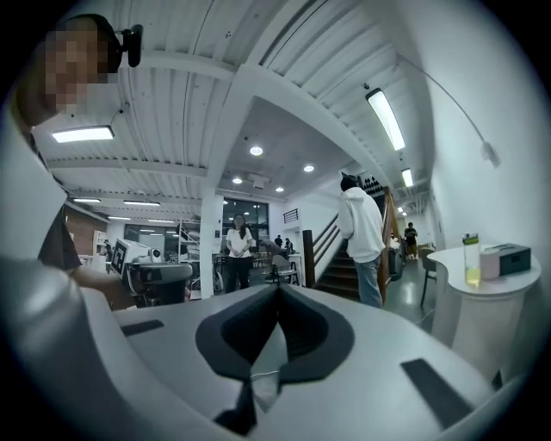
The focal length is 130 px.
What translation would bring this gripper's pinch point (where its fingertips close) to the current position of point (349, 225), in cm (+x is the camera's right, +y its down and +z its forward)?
(64.3, -1.0, 95.8)

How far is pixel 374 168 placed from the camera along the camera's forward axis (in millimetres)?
2239

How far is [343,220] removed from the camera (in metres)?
1.116

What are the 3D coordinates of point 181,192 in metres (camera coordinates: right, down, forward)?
(-2.916, -0.842, 3.349)

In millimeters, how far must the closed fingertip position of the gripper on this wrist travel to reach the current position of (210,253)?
2918

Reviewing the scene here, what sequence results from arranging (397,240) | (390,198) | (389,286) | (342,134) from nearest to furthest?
(342,134) → (389,286) → (397,240) → (390,198)

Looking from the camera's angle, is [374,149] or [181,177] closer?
[374,149]

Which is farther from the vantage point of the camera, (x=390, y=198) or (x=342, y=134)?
(x=390, y=198)

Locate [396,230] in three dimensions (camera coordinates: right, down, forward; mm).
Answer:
(3019, 255, 2636)

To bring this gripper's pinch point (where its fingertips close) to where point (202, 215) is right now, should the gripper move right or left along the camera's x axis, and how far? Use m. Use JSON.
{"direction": "left", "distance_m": 1.676}

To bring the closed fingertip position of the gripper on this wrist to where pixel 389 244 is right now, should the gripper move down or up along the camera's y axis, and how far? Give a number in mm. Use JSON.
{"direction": "down", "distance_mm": 443}

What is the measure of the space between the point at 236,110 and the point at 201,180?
7.611ft

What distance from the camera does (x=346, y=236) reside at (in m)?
1.106

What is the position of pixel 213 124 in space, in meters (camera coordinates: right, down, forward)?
(-0.894, -1.341, 1.466)

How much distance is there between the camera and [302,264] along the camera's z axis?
2.769 meters

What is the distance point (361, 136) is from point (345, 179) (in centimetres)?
122.3

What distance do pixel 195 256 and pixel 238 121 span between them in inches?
107.01

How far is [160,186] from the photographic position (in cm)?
281.2

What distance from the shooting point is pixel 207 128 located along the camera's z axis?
1.513m

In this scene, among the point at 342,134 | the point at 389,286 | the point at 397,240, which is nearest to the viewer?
the point at 342,134

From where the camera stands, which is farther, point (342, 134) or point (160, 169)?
point (160, 169)

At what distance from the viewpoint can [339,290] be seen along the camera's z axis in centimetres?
211.0

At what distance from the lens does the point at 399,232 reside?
8.680 ft

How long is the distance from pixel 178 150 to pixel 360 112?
9.543ft

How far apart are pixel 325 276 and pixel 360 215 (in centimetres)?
204.2

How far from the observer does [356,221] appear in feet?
3.418

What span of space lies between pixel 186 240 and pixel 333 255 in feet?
11.675
